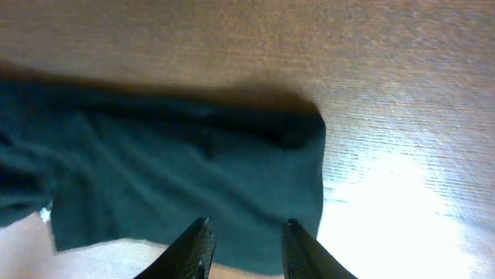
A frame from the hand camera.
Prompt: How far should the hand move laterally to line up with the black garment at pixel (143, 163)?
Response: Left by 2.8 inches

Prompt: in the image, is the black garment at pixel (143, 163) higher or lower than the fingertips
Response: Higher

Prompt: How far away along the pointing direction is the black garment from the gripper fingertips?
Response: 3.2 inches

